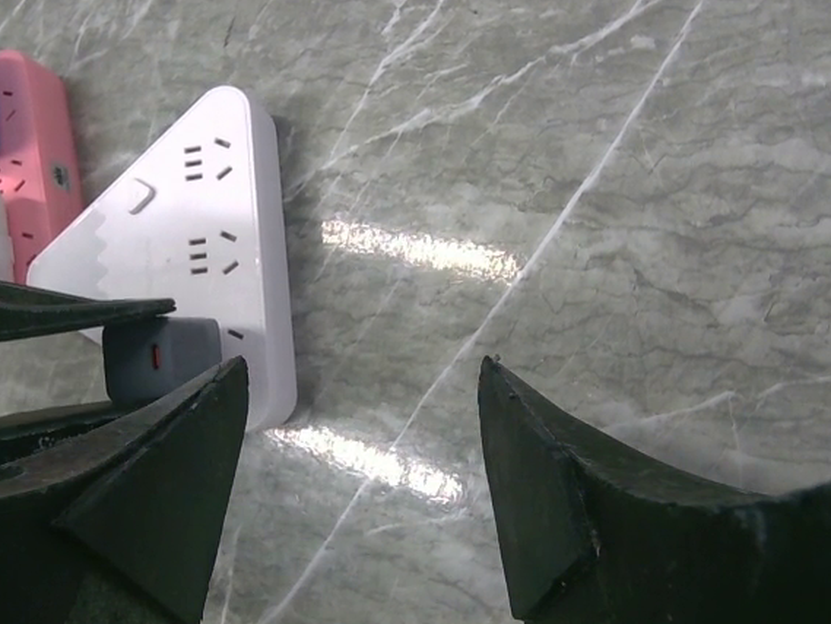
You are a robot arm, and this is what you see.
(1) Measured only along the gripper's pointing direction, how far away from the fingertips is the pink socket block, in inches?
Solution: 6.3 inches
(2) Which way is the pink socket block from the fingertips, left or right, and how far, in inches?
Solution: left 6.9 inches
